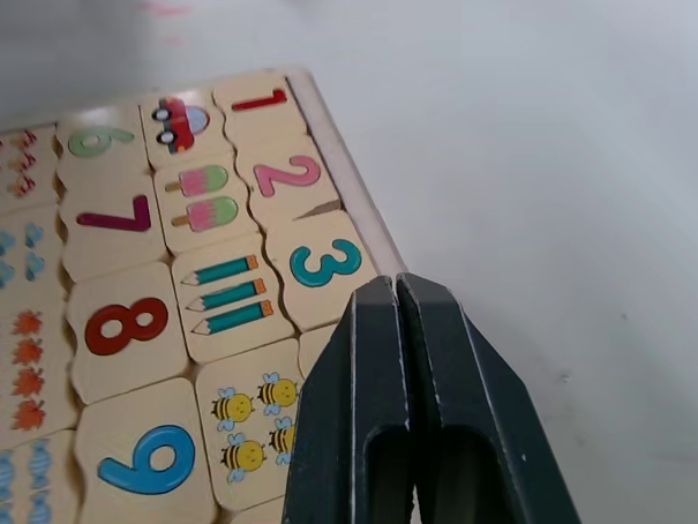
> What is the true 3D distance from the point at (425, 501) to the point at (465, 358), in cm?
Estimated: 2.2 centimetres.
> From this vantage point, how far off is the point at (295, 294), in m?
I'd say 0.128 metres.
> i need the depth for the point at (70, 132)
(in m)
Roughly 0.159 metres from the viewpoint.
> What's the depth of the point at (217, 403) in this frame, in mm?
111 millimetres or so.
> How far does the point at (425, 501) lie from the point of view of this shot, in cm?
I'd say 6.5 centimetres.
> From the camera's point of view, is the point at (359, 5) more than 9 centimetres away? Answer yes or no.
yes
